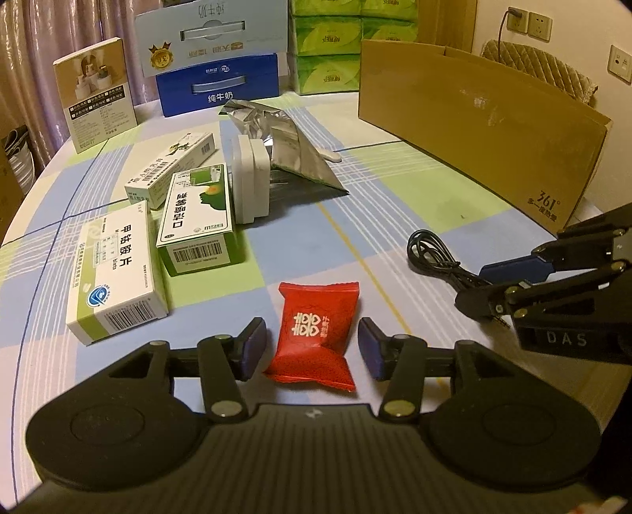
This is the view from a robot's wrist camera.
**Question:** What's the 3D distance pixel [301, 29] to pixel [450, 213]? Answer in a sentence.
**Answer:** The distance separating pixel [301, 29] and pixel [450, 213] is roughly 41.8 cm.

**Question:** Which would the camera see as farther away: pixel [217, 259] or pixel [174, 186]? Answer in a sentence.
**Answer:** In terms of distance to the camera, between pixel [217, 259] and pixel [174, 186] the larger belongs to pixel [174, 186].

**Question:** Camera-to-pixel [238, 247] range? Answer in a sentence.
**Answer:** Pixel [238, 247] sits 19.9 cm from the camera.

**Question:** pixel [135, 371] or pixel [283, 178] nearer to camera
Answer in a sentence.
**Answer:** Of pixel [135, 371] and pixel [283, 178], nearest the camera position is pixel [135, 371].

